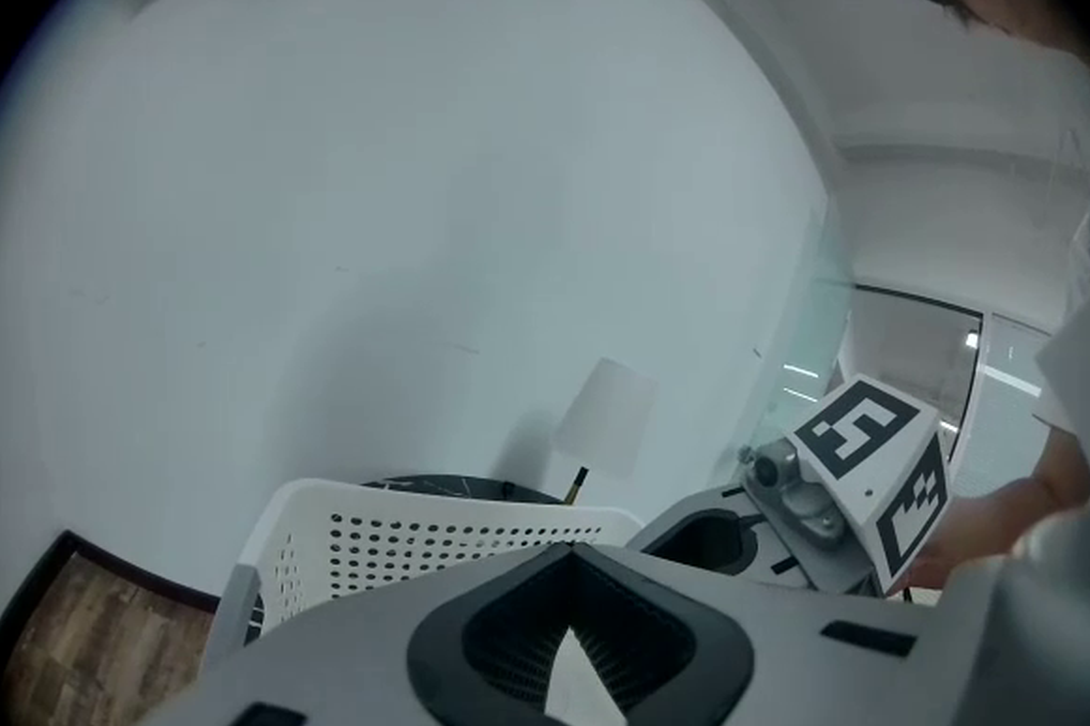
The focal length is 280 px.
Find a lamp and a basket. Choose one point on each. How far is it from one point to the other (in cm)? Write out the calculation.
Lamp: pixel (601, 430), depth ≈ 43.7 cm
Basket: pixel (327, 539), depth ≈ 17.1 cm
Offset in the image plane ≈ 25.1 cm
Depth offset = 43.7 - 17.1 = 26.6 cm
Straight-line distance = √(offset in the image plane² + depth offset²) = √(25.1² + 26.6²) = 36.6 cm
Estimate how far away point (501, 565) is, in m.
0.087
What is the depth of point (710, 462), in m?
1.053
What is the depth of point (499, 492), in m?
0.650
